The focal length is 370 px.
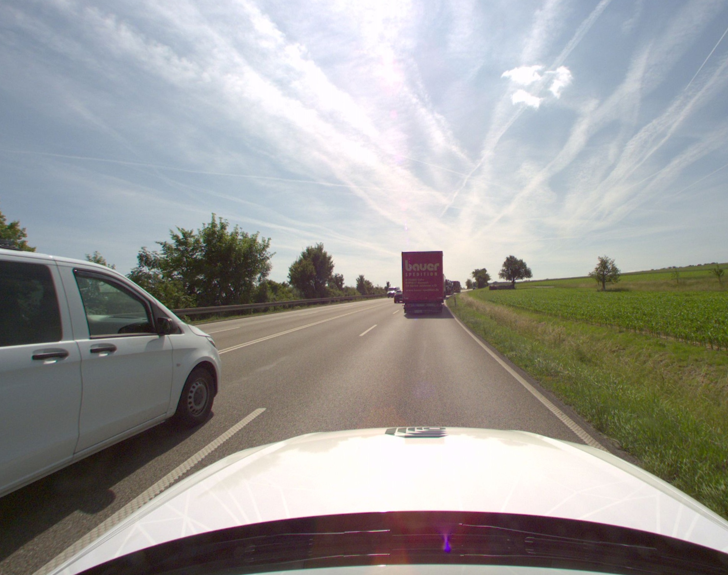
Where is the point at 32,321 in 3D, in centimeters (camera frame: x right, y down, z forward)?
(-234, 24, 298)

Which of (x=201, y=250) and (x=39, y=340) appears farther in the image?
(x=201, y=250)

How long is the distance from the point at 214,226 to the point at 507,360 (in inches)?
1062

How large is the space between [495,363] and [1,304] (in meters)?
6.95

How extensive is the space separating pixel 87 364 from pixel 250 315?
24.1 m

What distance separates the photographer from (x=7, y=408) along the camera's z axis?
2.62 metres

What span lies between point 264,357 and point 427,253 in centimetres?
1493

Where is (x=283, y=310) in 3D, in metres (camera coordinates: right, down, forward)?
(-6.55, 1.93, 32.38)

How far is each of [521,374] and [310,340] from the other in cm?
710

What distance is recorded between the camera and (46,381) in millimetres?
2893

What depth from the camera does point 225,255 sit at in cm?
2908

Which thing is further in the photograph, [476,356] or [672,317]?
[672,317]

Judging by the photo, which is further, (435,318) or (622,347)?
(435,318)

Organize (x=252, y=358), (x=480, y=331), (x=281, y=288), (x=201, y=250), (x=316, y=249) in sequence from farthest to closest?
(x=316, y=249) → (x=281, y=288) → (x=201, y=250) → (x=480, y=331) → (x=252, y=358)

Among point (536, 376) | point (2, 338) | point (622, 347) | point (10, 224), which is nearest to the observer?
point (2, 338)

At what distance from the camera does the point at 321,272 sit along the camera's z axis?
49.7 metres

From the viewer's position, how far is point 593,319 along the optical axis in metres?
21.4

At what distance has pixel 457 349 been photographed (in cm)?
912

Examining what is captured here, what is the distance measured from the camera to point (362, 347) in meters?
10.2

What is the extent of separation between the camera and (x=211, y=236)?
96.9 feet

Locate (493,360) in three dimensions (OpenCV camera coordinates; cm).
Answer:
(279, 153, 761)

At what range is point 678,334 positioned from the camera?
1373 centimetres

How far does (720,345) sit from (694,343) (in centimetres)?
115
